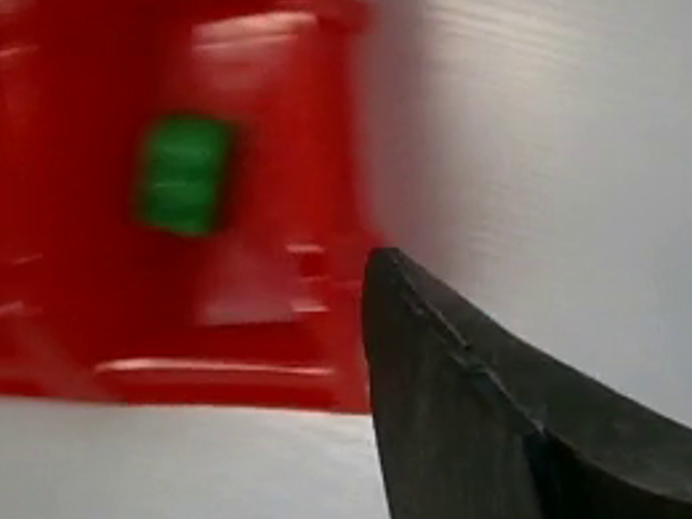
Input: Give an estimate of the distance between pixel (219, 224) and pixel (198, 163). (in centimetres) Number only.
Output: 2.9
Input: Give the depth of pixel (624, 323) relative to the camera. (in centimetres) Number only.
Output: 37.2
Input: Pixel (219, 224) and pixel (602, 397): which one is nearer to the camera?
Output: pixel (602, 397)
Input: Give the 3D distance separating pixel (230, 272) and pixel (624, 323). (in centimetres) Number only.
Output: 14.5
